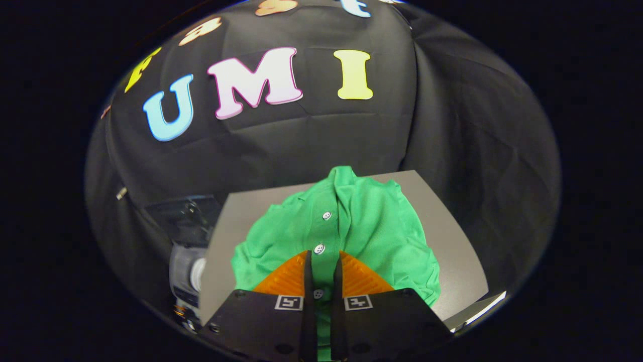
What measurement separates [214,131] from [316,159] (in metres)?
0.472

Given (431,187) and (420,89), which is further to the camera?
(431,187)

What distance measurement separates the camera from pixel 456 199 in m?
0.592

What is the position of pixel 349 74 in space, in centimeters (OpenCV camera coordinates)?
(9.7, -53.2, 51.1)

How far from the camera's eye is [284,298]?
0.062m

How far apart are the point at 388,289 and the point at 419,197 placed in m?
0.222

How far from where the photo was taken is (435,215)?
0.213 m

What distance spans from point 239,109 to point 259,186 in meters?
0.413

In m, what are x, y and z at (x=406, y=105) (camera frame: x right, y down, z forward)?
(0.380, -0.440, 0.612)

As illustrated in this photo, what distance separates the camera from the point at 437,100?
1.603ft

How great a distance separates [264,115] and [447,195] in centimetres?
91.1

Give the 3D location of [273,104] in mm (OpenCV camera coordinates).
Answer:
(-199, -367, 533)

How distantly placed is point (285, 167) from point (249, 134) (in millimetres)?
232

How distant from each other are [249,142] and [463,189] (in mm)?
951

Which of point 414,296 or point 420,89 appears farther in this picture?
point 420,89

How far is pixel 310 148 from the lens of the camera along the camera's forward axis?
0.696 metres

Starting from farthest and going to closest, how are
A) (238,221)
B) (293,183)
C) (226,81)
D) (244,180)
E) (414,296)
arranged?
(293,183), (244,180), (226,81), (238,221), (414,296)

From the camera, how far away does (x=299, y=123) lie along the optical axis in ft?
2.011

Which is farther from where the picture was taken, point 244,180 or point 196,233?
point 244,180

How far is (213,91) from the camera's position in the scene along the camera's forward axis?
407mm

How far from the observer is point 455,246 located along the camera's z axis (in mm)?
163

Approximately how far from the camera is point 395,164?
85.6 cm

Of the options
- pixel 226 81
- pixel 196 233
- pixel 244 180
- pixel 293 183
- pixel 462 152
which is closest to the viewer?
pixel 196 233
